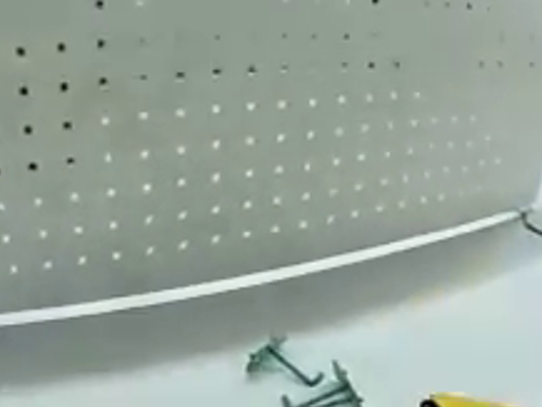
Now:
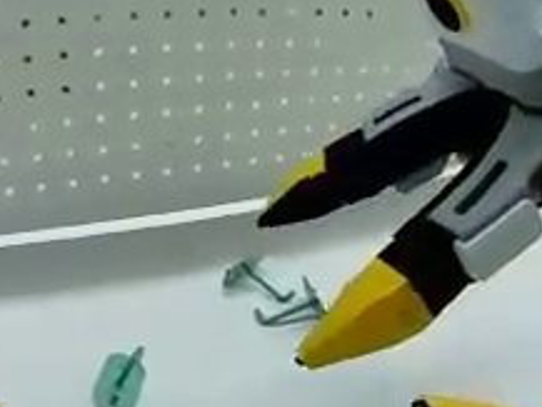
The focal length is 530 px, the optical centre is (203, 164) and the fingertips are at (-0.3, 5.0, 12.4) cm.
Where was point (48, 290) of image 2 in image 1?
[58, 376]
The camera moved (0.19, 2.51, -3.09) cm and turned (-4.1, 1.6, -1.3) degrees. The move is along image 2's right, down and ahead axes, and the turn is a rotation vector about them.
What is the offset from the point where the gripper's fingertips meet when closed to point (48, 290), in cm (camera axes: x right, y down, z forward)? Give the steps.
Match in image 1: (58, 376)
Lens distortion: too large to triangulate
Depth by eye ≈ 36.6 cm
Right of the camera ≈ -11.3 cm
Down from the camera ≈ 9.2 cm
From the fingertips = (right, down, depth) − fingertips = (-11.3, 9.2, 36.6) − (-0.3, 5.0, 12.4) = (-11.0, 4.2, 24.2) cm
Would closing now pinch that exact spot? no
